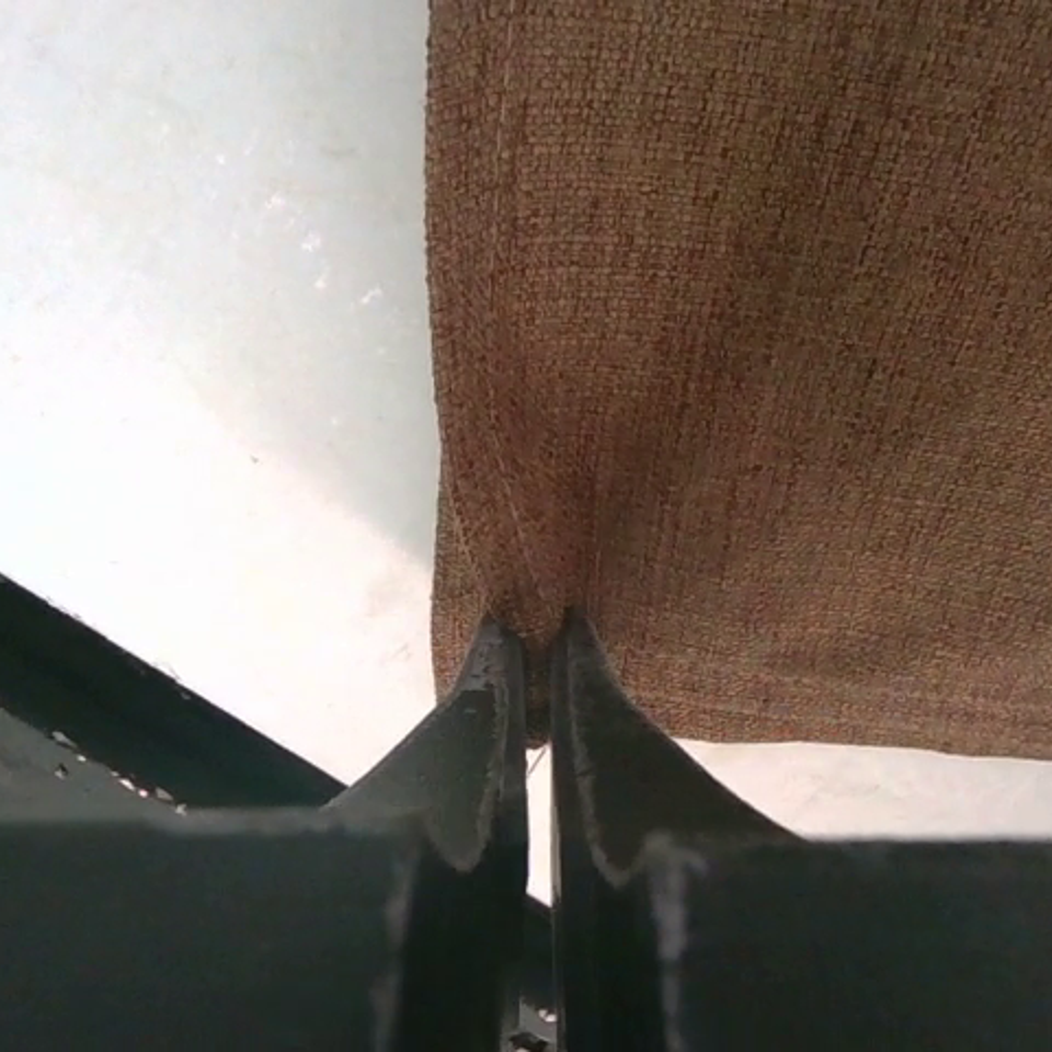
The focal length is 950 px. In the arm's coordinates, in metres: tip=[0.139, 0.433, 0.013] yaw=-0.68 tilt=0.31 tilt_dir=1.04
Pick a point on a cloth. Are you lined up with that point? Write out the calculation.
Cloth: pixel (952, 296)
Where the gripper would land: (542, 624)
Error right in the image ≈ 0.051 m
Error up in the image ≈ 0.056 m
Image right, in the arm's axes = (cos(yaw), sin(yaw)) = (cos(-0.68), sin(-0.68)) = (0.778, -0.629)
Image up, in the arm's axes = (-sin(yaw), cos(yaw)) = (0.629, 0.778)
Move = error right * image right + error up * image up = 0.051 * (0.778, -0.629) + 0.056 * (0.629, 0.778) = (0.075, 0.011) m
New position = tip + move = (0.139, 0.433) + (0.075, 0.011) = (0.214, 0.444) m
Distance to move = sqrt(0.075^2 + 0.011^2) = 0.076 m
Lined up (within 0.02 m)? 0.076 >= 0.02, so no
